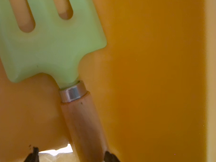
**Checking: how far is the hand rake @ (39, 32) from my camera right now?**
9.3 cm.

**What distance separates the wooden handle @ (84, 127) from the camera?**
10.3 cm.

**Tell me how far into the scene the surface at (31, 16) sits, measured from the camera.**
9.5 cm.

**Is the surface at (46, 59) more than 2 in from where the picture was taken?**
Yep.

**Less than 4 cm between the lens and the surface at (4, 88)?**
Nope.

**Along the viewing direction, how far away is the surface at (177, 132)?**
8.9 cm.

